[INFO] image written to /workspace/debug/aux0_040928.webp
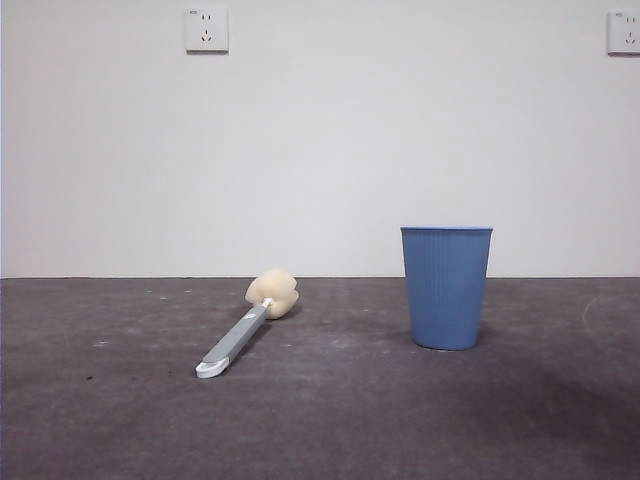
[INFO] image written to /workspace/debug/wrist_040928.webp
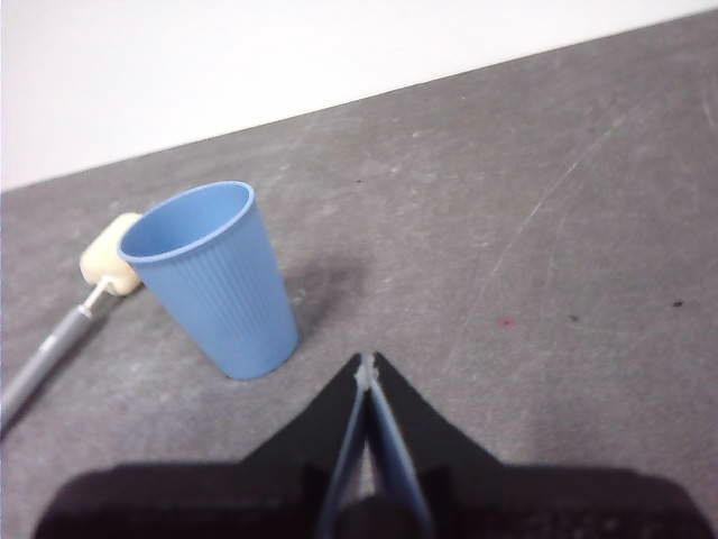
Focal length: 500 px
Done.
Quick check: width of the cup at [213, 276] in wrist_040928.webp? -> ~2.8 in
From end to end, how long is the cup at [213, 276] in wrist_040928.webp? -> ~4.9 in
